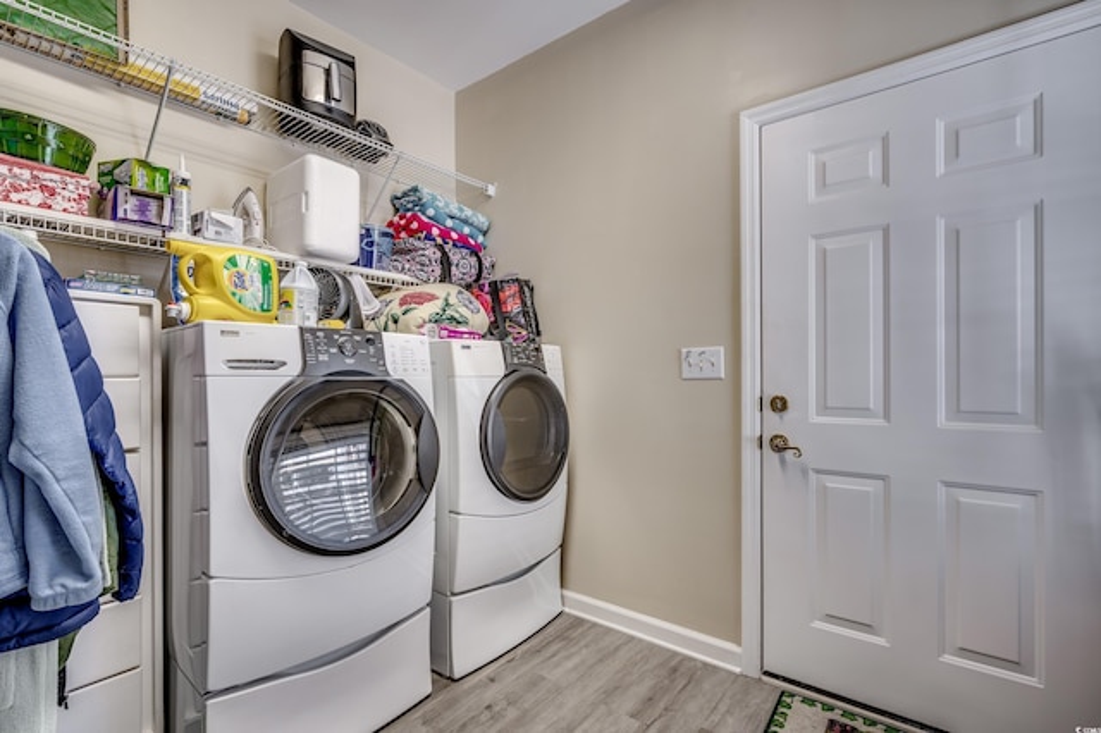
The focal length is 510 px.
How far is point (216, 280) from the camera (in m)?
1.470
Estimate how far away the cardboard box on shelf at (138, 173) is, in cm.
159.8
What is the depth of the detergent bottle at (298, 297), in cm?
159.1
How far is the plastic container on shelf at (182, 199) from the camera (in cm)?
168.1
